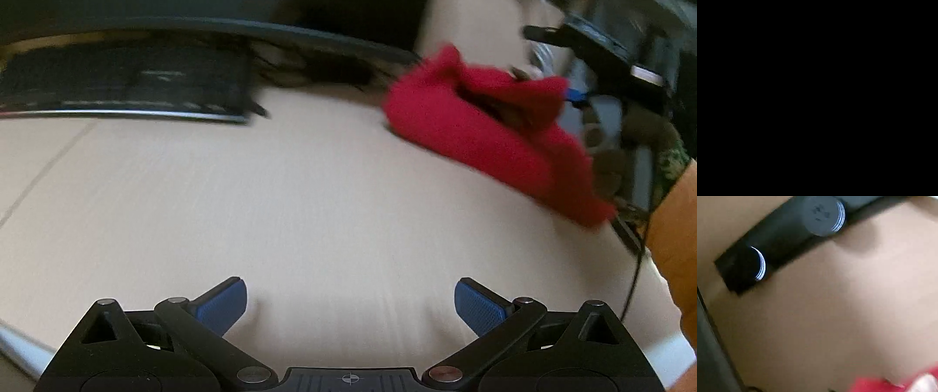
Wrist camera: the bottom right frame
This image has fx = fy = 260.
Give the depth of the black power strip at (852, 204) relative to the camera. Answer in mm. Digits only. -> 340
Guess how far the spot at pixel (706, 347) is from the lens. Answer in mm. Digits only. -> 272
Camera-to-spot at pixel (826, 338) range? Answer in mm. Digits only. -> 392
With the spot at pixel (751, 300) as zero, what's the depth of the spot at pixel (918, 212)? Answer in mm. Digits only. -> -107
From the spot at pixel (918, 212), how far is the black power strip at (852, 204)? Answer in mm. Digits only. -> 87
